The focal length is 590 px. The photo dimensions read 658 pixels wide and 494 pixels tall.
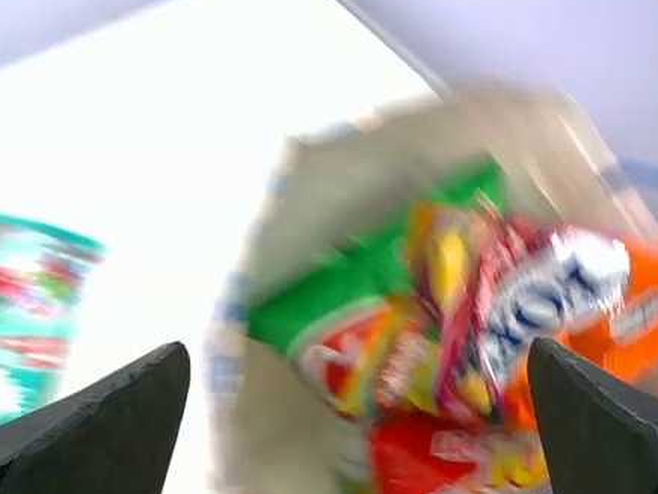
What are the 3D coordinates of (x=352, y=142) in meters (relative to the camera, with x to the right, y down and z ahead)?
(0.014, -0.058, 0.331)

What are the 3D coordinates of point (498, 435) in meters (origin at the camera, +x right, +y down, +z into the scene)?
(0.073, 0.082, 0.247)

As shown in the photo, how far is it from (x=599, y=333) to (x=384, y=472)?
0.114m

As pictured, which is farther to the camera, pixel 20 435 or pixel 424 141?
pixel 424 141

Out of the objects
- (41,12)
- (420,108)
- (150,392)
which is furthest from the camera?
(41,12)

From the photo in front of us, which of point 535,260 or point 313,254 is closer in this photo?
point 535,260

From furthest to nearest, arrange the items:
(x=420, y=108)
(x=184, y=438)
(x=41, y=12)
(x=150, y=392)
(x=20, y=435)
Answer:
(x=41, y=12), (x=184, y=438), (x=420, y=108), (x=150, y=392), (x=20, y=435)

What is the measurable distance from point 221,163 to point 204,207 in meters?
0.051

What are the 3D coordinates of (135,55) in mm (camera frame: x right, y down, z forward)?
(-197, -197, 627)

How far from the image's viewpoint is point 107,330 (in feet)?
1.587

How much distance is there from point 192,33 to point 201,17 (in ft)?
0.093

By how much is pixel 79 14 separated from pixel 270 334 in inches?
17.40

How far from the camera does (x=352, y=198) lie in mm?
346

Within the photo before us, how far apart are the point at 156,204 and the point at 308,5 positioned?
1.036ft

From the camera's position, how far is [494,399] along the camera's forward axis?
0.813 ft

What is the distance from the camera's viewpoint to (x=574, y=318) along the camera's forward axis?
243 mm

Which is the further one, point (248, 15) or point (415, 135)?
point (248, 15)

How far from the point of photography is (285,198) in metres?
0.327

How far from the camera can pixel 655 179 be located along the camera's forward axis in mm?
562

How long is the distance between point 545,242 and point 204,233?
34.4 centimetres

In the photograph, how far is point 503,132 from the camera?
1.068 feet

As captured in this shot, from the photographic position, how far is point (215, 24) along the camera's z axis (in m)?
0.662

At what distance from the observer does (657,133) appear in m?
0.537
